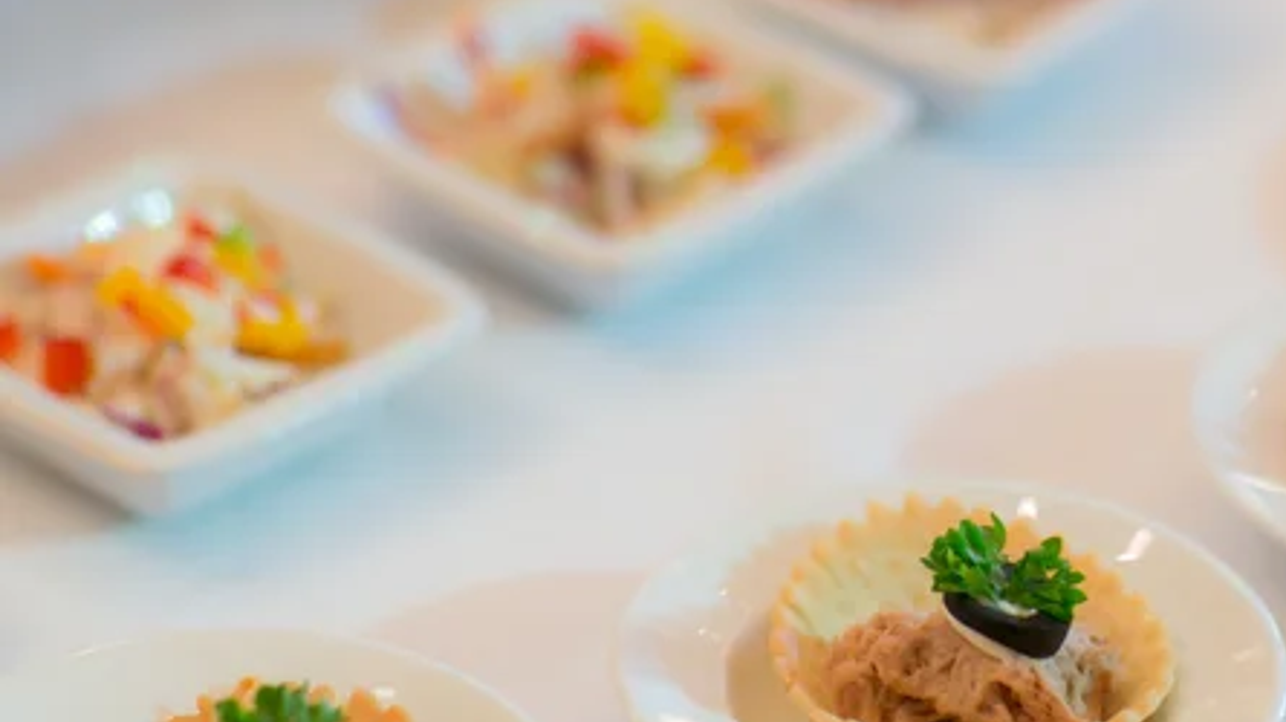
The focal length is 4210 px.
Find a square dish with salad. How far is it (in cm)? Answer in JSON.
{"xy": [614, 128], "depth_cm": 91.8}
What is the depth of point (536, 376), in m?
0.89
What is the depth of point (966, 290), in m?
0.92
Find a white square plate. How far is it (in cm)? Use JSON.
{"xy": [562, 235], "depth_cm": 88.9}
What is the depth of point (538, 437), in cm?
86.7
